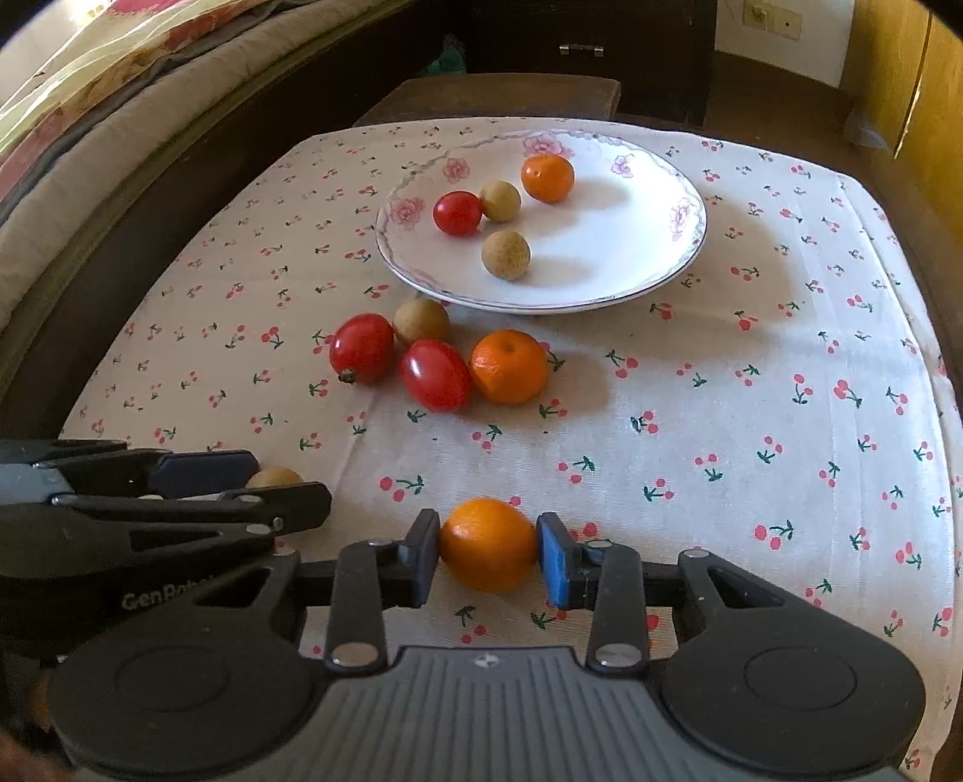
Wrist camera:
- For the red tomato seen at x=436, y=376, the stationary target, which direction must the white flowered plate seen at x=630, y=226 be moved horizontally in the image?
- left
- On screen, must the orange fruit seen at x=486, y=541 move down or up to reach the red tomato seen at x=436, y=376?
- up
- Which is it for the white flowered plate seen at x=630, y=226 to reach the orange fruit seen at x=486, y=541: farther from the camera, or closer to it?
- closer
- Ignoring horizontal offset, is the white flowered plate seen at x=630, y=226 down or up from the orange fruit seen at x=486, y=541 in the frame?
- up
- Is the red tomato seen at x=436, y=376 under 5 centimeters wide?
- yep
- With the gripper camera view in mind, would the orange fruit seen at x=486, y=541 be narrower than 7 centimeters?
- yep
